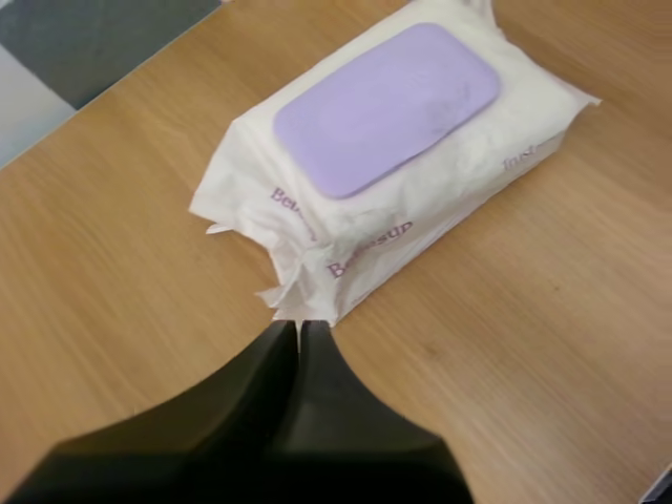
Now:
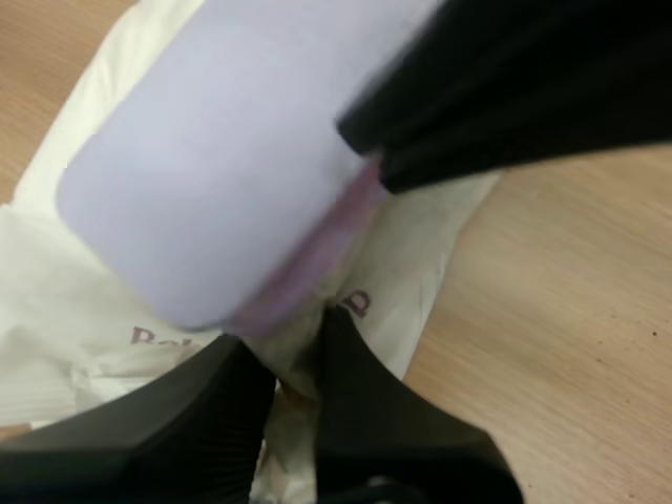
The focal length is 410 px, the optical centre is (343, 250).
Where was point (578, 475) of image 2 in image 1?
[473, 360]
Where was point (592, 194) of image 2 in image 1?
[544, 226]
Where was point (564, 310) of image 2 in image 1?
[499, 283]
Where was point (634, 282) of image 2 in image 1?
[549, 280]
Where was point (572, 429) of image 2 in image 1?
[479, 340]
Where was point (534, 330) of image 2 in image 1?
[478, 288]
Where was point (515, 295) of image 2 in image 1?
[473, 268]
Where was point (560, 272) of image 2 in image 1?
[505, 263]
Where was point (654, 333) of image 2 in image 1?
[550, 309]
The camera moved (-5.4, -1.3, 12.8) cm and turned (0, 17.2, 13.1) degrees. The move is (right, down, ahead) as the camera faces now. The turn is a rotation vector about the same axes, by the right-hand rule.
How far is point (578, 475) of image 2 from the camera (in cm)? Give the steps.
In image 1: (473, 360)
Lens distortion: small
With the camera's turn undone = (473, 360) rotated by (0, -17.2, -13.1) degrees = (367, 337)
Shift in x = 367 − 578 = -211 px
Pixels from centre = 367 − 343 = 24 px
Depth = (focal length × move right − pixels from centre × move ahead) ÷ shift = (410 × (-5.4) − 24 × 12.8) ÷ (-211) = (-2214 − 307.2) ÷ (-211) = -2521.2 ÷ (-211) = 11.9 cm
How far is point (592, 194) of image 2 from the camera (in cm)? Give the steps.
In image 1: (544, 226)
Lens distortion: small
With the camera's turn undone = (544, 226) rotated by (0, -17.2, -13.1) degrees = (399, 200)
Shift in x = 399 − 592 = -193 px
Pixels from centre = 399 − 343 = 56 px
Depth = (focal length × move right − pixels from centre × move ahead) ÷ shift = (410 × (-5.4) − 56 × 12.8) ÷ (-193) = (-2214 − 716.8) ÷ (-193) = -2930.8 ÷ (-193) = 15.2 cm
